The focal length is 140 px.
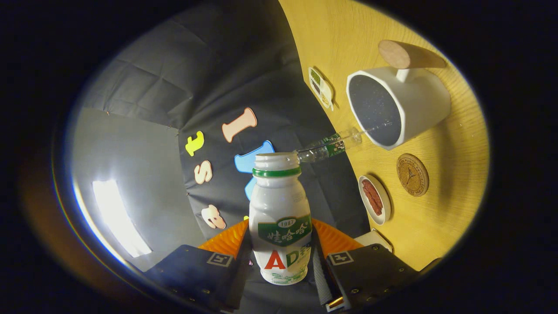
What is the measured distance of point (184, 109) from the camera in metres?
0.883

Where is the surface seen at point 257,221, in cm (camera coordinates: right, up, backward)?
(-1.9, -5.1, -9.8)

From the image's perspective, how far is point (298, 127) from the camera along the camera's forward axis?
0.804 meters

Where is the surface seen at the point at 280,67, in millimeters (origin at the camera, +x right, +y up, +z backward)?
(-13, 769, -795)

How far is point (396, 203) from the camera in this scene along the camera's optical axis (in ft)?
0.939

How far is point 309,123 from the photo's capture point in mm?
787

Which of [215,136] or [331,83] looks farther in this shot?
[215,136]

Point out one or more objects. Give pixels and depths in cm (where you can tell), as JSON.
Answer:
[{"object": "round coaster", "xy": [412, 175]}, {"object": "white cup", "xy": [397, 107]}, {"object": "wooden table", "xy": [436, 226]}, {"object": "bottle", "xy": [282, 220], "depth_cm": 9.4}]

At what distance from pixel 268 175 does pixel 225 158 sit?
925 millimetres

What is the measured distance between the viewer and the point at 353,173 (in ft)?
2.236

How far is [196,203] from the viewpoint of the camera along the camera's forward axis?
100.5cm

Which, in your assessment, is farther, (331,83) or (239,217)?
(239,217)

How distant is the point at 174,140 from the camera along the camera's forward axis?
112.7cm

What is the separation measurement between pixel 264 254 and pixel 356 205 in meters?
0.706

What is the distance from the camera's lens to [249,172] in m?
0.869

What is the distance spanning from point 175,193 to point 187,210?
235mm

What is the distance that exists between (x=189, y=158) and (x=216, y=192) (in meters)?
0.454

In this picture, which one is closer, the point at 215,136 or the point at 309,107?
the point at 309,107
